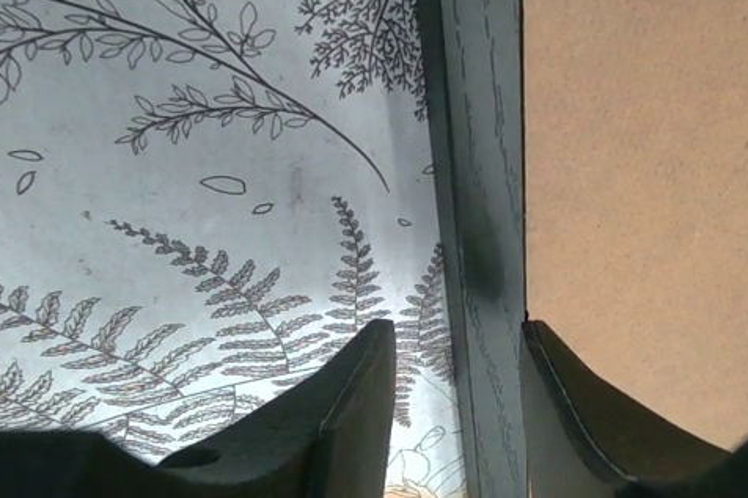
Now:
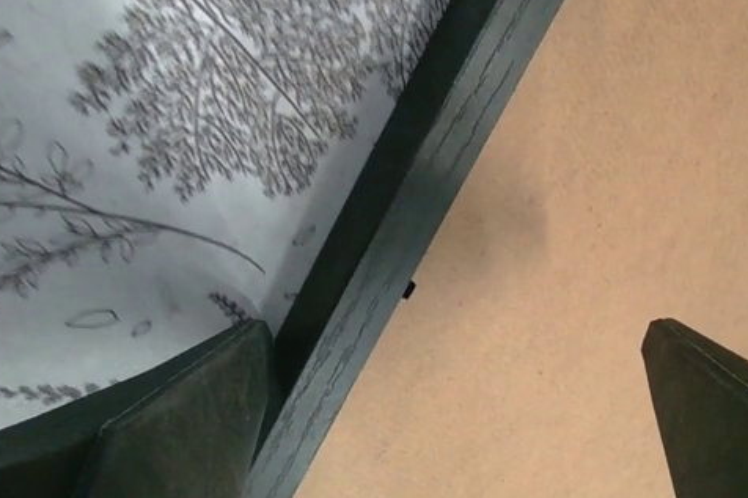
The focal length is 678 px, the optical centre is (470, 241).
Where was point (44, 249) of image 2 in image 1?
[206, 102]
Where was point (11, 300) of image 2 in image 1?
[162, 142]
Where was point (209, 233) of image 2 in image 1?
[353, 135]
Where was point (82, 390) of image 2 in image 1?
[192, 253]
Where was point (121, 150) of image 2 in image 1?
[305, 29]
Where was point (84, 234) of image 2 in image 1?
[245, 100]
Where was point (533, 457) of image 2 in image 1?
hidden
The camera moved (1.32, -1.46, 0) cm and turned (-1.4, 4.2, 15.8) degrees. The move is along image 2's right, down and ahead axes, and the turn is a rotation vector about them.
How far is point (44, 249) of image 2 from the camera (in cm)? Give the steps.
Match in image 1: (206, 102)
Lens distortion: small
Corrected for the turn = (206, 102) rotated by (1.4, -4.2, -15.8) degrees = (115, 167)
Shift in y = 167 − 249 = -82 px
Pixels from centre = 167 − 241 = -74 px
Depth = (focal length × move down − pixels from centre × move ahead) / shift = (678 × (-1.46) − (-74) × 0) / (-82) = (-989.88 − 0) / (-82) = -989.88 / (-82) = 12.1 cm
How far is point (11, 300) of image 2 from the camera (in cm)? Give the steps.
Match in image 1: (162, 142)
Lens distortion: small
Corrected for the turn = (162, 142) rotated by (1.4, -4.2, -15.8) degrees = (81, 219)
Shift in y = 219 − 300 = -81 px
Pixels from centre = 219 − 241 = -22 px
Depth = (focal length × move down − pixels from centre × move ahead) / shift = (678 × (-1.46) − (-22) × 0) / (-81) = (-989.88 − 0) / (-81) = -989.88 / (-81) = 12.2 cm
